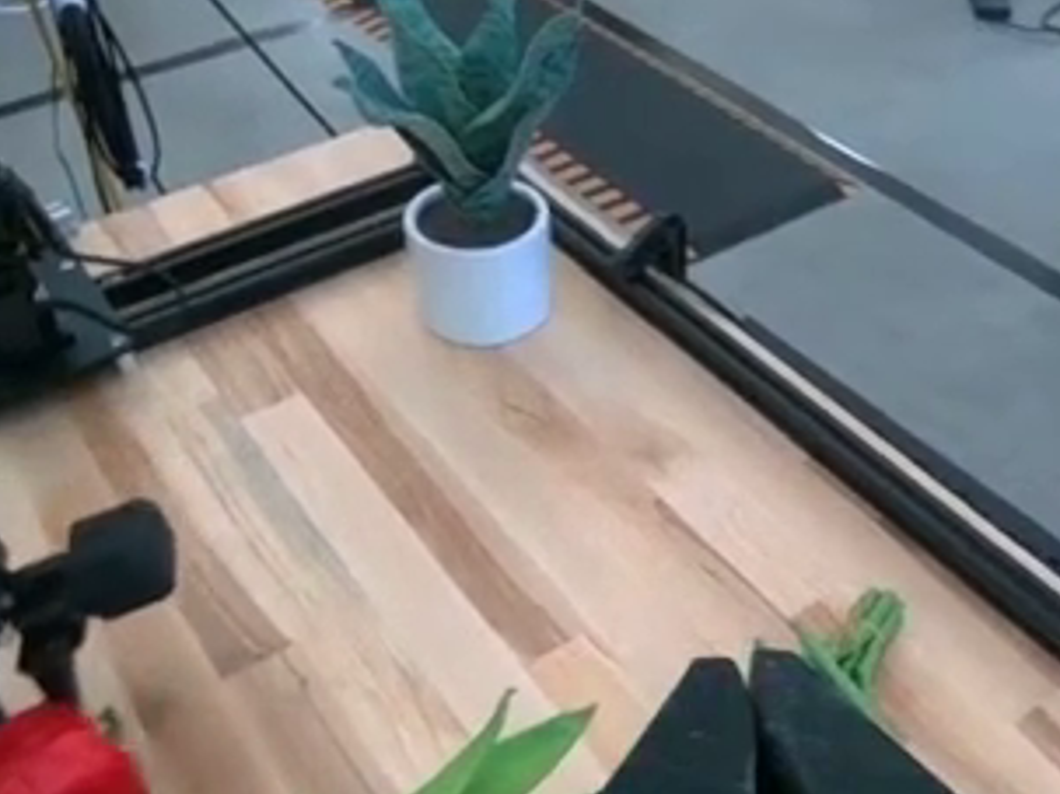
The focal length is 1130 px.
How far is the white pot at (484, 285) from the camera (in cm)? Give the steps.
True size ≈ 9.2 cm
Edges: (416, 267), (552, 262)
Size in the image = √((552 − 416)² + (267 − 262)²) = 136 px
Distance = focal length × true size ÷ size in the image = 1130 × 9.2 ÷ 136 = 76.4 cm
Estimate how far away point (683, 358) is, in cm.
76.9
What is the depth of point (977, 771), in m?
0.551
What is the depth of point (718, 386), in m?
0.749
